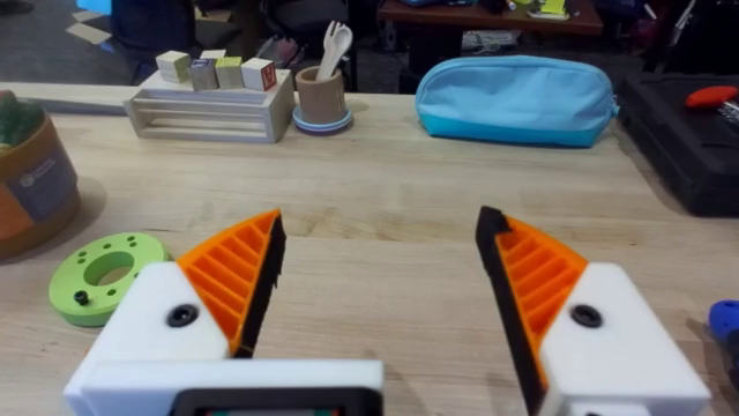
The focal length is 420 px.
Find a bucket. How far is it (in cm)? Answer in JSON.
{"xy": [30, 173], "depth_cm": 35.9}
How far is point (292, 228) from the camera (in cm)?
41.4
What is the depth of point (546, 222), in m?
0.42
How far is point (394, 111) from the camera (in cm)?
59.7
